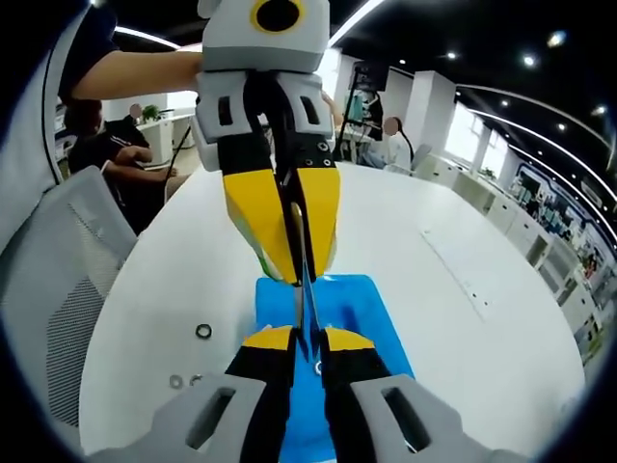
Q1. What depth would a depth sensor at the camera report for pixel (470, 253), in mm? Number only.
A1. 405

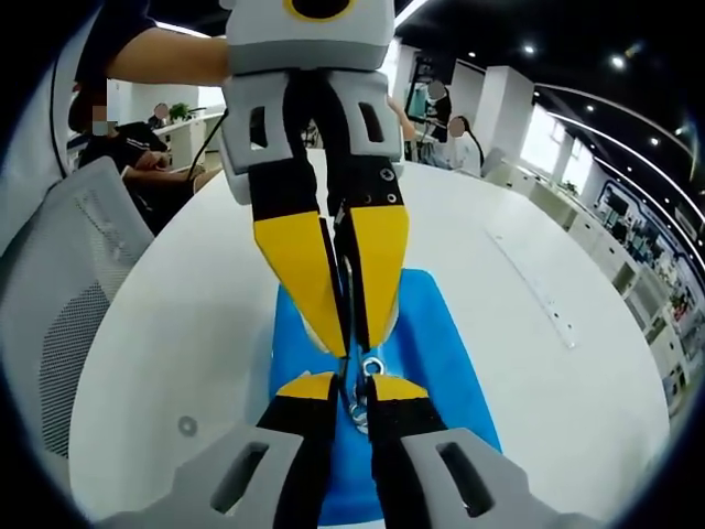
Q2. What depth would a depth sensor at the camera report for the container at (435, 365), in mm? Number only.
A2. 160

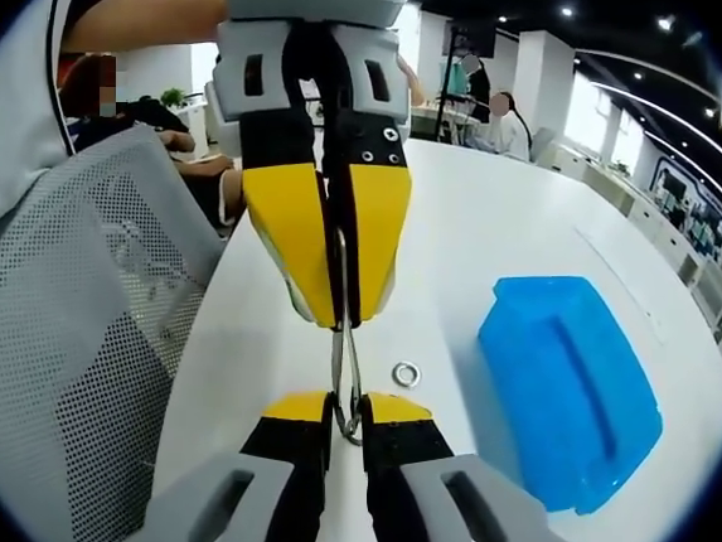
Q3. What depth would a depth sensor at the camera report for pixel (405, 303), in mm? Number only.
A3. 218

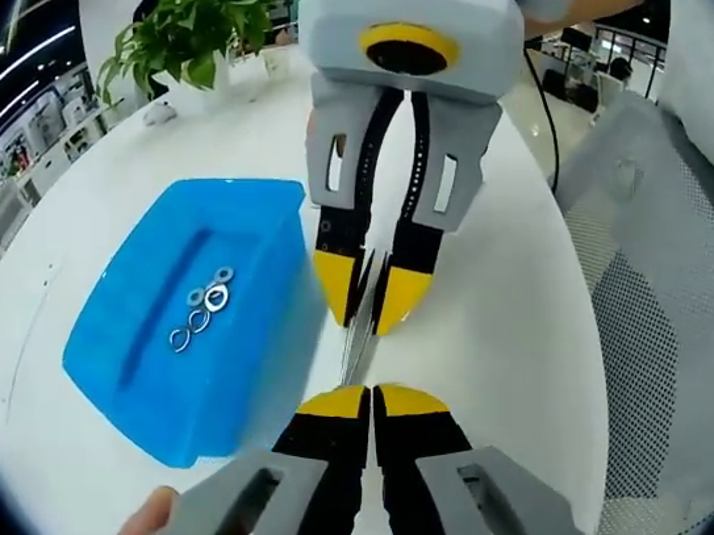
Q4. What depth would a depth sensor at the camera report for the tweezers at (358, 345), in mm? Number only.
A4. 157

